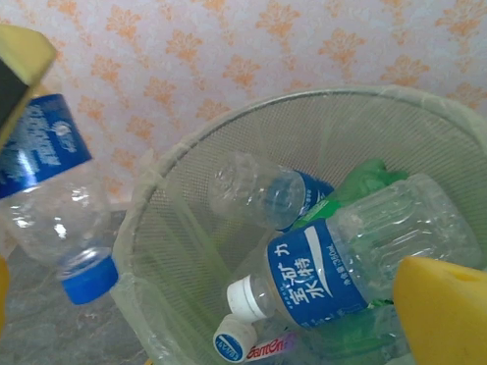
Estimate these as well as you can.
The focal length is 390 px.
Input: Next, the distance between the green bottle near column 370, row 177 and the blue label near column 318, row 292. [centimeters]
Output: 13.9 cm
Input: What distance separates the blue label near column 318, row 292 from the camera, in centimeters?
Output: 23.9 cm
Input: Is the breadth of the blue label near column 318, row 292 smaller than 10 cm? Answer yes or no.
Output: Yes
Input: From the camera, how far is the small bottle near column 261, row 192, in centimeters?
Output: 34.7 cm
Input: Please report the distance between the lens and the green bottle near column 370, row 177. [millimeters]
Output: 338 mm
